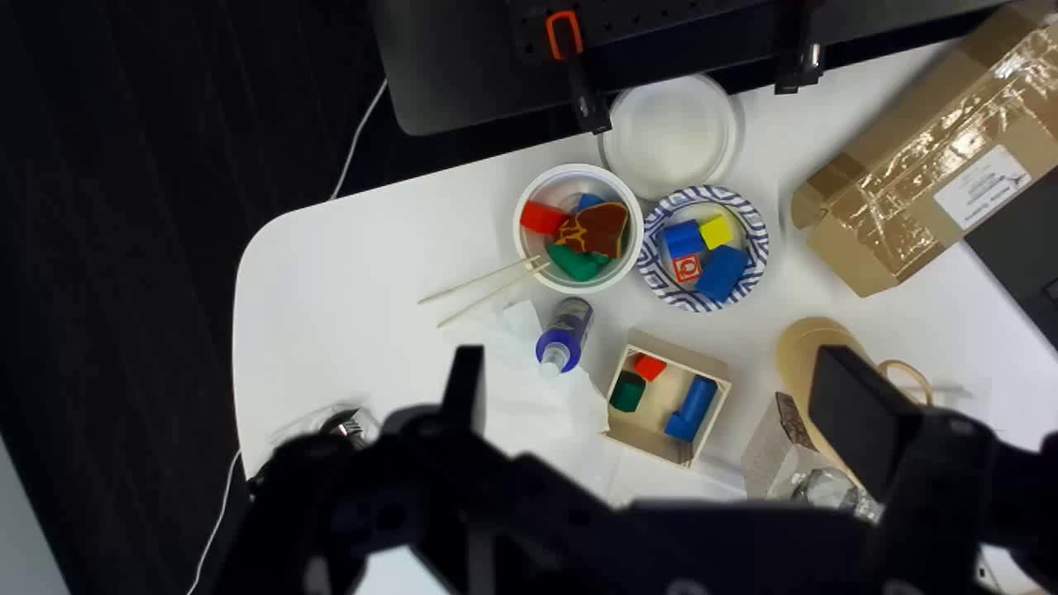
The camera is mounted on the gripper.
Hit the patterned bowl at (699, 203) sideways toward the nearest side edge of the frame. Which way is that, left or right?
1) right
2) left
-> 1)
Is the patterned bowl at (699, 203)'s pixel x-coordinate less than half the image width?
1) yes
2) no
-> 2)
